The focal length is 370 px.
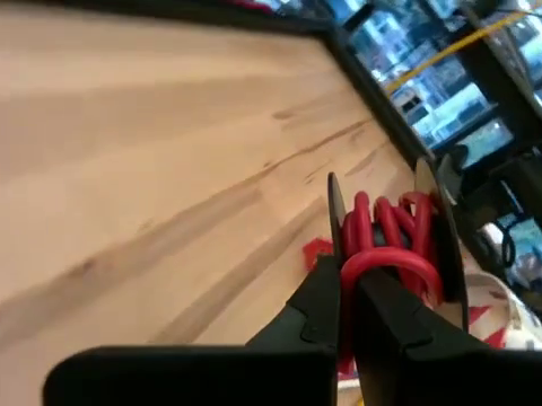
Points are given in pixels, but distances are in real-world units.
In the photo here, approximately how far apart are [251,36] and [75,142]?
271 mm

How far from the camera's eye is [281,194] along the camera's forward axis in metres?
0.291

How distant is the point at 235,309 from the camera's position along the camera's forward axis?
0.671 feet

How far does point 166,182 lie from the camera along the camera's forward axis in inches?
8.66

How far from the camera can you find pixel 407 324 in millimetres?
61

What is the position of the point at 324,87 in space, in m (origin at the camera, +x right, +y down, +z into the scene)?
(0.071, -0.153, 0.479)

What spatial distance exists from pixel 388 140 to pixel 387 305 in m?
0.518

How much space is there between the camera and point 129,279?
17.5 cm

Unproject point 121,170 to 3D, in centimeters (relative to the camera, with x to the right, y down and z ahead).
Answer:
(-8.0, -1.7, 20.3)

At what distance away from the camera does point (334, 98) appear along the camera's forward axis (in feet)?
1.585

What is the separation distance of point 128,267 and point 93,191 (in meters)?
0.042

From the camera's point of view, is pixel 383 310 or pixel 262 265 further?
pixel 262 265

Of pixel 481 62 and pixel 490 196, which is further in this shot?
pixel 481 62

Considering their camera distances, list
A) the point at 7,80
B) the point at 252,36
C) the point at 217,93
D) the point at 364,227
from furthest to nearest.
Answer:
the point at 252,36
the point at 217,93
the point at 7,80
the point at 364,227

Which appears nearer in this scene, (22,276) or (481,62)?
(22,276)

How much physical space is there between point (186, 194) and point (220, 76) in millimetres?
141

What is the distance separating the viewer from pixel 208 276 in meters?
0.205

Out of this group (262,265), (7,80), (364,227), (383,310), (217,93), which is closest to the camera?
(383,310)

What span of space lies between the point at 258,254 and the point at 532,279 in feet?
1.800

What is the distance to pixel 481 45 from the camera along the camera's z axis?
80.6 centimetres

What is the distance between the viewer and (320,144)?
0.383m

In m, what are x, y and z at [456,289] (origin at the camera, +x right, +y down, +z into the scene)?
(0.049, 0.023, 0.093)

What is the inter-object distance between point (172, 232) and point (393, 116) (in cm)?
48.2
